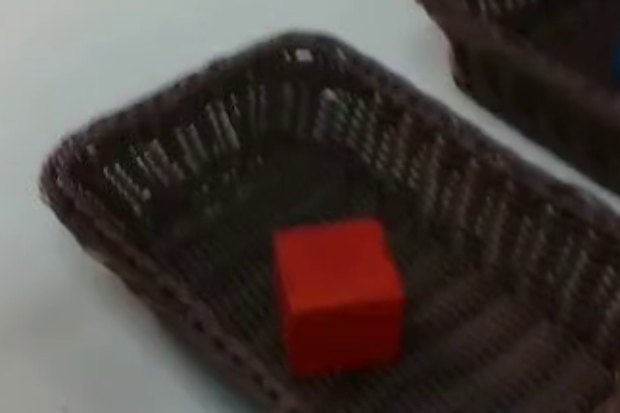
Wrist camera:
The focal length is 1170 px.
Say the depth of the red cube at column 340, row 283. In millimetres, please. About 507 mm
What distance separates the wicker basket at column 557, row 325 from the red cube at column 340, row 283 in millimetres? About 117 mm
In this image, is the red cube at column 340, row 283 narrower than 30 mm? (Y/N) N
